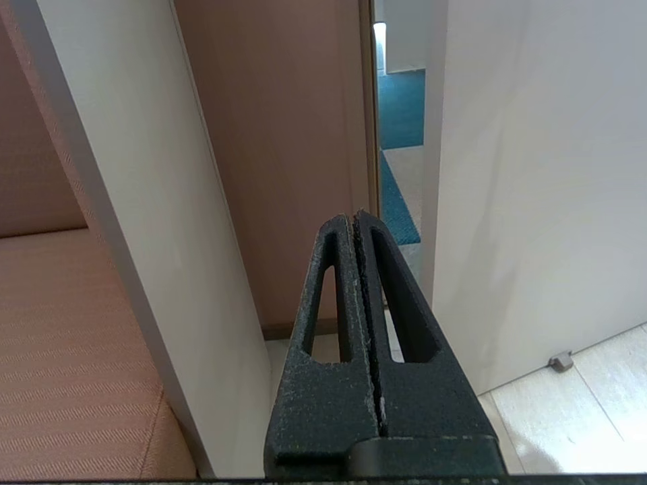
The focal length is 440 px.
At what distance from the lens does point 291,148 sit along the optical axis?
831 mm

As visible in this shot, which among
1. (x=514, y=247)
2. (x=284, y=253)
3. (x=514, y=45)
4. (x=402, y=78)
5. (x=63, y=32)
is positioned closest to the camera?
(x=63, y=32)

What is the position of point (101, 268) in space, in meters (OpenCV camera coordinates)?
(-0.341, 0.040, 0.661)

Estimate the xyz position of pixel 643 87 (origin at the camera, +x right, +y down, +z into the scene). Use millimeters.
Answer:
(427, -208, 600)

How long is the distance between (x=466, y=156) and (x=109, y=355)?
50.4 centimetres

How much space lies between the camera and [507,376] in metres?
0.891

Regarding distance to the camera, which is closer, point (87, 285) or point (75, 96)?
point (75, 96)

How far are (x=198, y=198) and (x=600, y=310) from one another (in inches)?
31.35

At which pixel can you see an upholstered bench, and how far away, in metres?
(1, 349), 0.534 metres

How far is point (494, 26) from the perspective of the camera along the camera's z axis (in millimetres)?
492

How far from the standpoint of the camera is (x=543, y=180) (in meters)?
0.630

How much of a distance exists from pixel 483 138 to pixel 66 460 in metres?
0.583

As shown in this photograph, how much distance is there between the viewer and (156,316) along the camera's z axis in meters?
0.425

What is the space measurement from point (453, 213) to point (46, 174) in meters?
0.637

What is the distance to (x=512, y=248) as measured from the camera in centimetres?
68.2

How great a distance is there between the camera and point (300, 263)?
100.0 cm

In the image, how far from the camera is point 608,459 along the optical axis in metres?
0.771

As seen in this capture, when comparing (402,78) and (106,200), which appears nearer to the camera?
(106,200)
